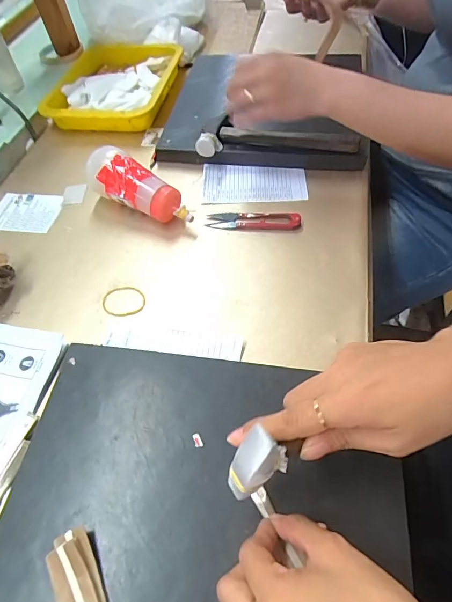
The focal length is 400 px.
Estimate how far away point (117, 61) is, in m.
0.686
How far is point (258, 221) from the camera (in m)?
0.502
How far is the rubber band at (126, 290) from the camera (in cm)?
44.8
